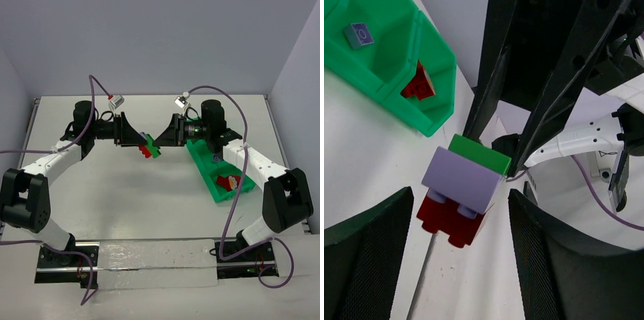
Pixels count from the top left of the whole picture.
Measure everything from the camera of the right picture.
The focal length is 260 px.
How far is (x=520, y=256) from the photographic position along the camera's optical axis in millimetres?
112

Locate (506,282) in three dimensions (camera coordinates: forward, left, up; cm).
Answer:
(72.3, -6.2, -34.2)

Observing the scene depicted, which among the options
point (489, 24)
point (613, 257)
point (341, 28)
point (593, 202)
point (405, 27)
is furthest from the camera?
point (593, 202)

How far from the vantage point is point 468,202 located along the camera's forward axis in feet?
0.370

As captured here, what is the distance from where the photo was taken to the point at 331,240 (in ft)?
0.238

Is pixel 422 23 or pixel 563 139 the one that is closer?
pixel 422 23

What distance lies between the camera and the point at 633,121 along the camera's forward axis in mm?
466

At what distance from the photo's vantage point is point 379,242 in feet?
0.311

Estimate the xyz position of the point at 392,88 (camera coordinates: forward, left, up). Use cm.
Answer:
(38.2, 13.7, 10.7)

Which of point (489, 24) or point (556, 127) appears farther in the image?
point (556, 127)

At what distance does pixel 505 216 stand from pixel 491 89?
0.678 meters

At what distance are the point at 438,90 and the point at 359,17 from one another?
177mm

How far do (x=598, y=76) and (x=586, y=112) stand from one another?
560 millimetres

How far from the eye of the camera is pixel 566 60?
155 mm

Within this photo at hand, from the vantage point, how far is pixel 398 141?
1.460ft

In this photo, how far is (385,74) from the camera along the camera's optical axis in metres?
0.389

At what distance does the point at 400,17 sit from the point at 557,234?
0.470 meters
